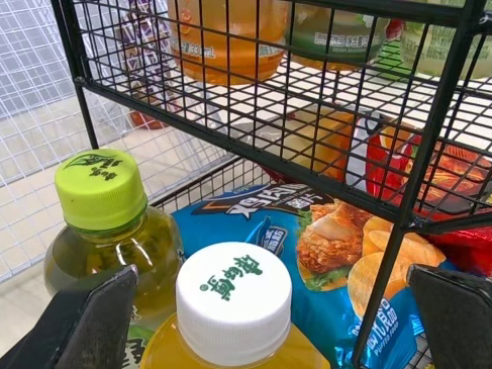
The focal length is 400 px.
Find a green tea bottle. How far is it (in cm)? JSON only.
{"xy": [113, 231], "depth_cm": 15.0}
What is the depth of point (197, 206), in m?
0.262
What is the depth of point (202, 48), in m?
0.204
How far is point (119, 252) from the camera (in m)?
0.156
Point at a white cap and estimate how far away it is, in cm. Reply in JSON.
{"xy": [232, 286], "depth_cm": 10.0}
